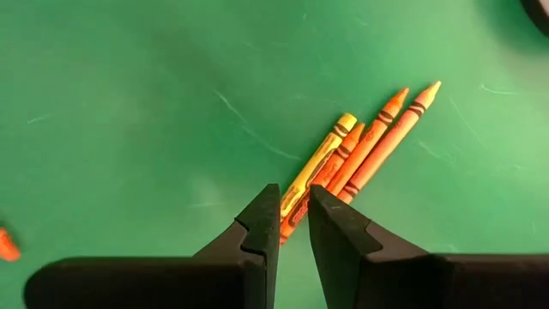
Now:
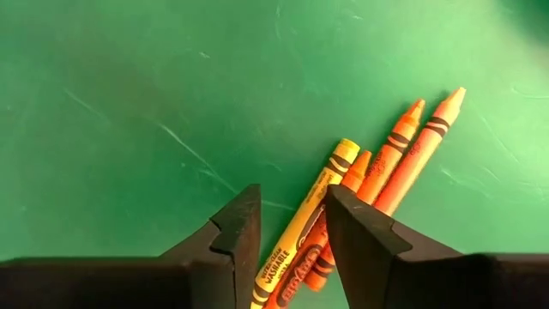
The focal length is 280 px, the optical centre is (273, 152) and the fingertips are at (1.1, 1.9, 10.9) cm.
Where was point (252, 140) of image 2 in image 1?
[280, 109]
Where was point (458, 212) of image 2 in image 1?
[428, 175]
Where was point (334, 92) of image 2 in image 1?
[341, 77]
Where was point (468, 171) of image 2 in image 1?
[439, 145]
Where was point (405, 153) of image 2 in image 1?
[390, 127]
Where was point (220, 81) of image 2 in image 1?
[260, 64]
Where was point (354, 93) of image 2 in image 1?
[356, 79]
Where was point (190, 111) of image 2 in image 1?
[238, 85]
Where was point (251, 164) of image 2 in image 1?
[278, 125]
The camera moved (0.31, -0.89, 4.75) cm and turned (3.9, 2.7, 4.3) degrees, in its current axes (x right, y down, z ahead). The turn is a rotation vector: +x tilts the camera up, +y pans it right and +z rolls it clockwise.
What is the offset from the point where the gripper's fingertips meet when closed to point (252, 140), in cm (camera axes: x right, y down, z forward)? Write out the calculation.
Match in image 1: (280, 109)
Lens distortion: small
Corrected for the turn = (280, 109) rotated by (-3.9, -2.7, -4.3) degrees = (264, 128)
Shift in x = 264 − 252 = 12 px
Pixels from centre = 264 − 273 = -9 px
Depth = (focal length × move right − pixels from centre × move ahead) / shift = (280 × 0.31 − (-9) × 4.75) / 12 = (86.8 − (-42.75)) / 12 = 129.55 / 12 = 10.8 cm
Right of the camera = (x − centre x) × depth / focal length = (252 − 273) × 10.8 / 280 = -0.8 cm
Down from the camera = (y − centre y) × depth / focal length = (140 − 152) × 10.8 / 280 = -0.5 cm
Offset = (right, down, depth) − fingertips = (-0.8, -0.5, 10.8) − (1.1, 1.9, 10.9) = (-1.9, -2.4, -0.1) cm
Is that point where the fingertips would close? no
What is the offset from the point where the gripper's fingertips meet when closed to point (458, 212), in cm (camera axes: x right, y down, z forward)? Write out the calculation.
Match in image 1: (428, 175)
Lens distortion: small
Corrected for the turn = (428, 175) rotated by (-3.9, -2.7, -4.3) degrees = (414, 182)
Shift in x = 414 − 458 = -44 px
Pixels from centre = 414 − 273 = 141 px
Depth = (focal length × move right − pixels from centre × move ahead) / shift = (280 × 0.31 − 141 × 4.75) / (-44) = (86.8 − 669.75) / (-44) = -582.95 / (-44) = 13.2 cm
Right of the camera ≈ 8.9 cm
Down from the camera ≈ 2.9 cm
Offset = (right, down, depth) − fingertips = (8.9, 2.9, 13.2) − (1.1, 1.9, 10.9) = (7.8, 1.0, 2.3) cm
Is that point where the fingertips would close? no
